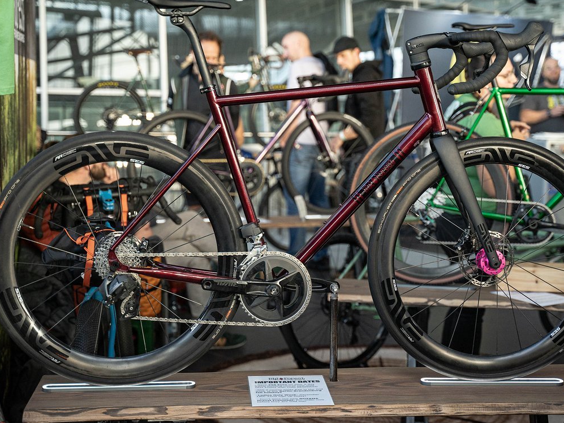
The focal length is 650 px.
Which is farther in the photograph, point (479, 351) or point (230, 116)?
point (230, 116)

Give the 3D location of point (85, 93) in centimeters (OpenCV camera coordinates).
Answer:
(-182, -109, 605)

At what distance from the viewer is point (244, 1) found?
331 inches

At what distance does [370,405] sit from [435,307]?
2.48 meters

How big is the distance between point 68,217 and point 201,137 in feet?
3.33

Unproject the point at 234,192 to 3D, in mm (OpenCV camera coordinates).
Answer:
(-335, -134, 4567)

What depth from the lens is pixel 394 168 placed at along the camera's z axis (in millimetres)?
1896

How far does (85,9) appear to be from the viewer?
7.54m

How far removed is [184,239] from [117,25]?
16.7ft

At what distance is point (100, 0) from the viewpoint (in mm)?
7612

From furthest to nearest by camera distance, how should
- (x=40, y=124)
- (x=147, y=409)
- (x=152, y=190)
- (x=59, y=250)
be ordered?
(x=40, y=124)
(x=152, y=190)
(x=59, y=250)
(x=147, y=409)

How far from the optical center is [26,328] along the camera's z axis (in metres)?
1.69

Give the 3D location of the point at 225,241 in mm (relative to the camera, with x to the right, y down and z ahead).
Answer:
(-159, 85, 1817)

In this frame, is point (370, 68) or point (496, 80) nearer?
point (496, 80)

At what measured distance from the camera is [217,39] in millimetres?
4528

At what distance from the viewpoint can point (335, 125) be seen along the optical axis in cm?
918

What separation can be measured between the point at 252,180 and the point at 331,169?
0.65 metres

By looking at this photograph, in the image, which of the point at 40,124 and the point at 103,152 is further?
the point at 40,124

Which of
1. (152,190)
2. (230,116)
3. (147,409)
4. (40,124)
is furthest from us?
(40,124)

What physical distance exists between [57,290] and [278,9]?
673 cm

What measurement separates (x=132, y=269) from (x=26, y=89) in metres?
1.48

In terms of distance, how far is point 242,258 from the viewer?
1836mm

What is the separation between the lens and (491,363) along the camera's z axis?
180 cm
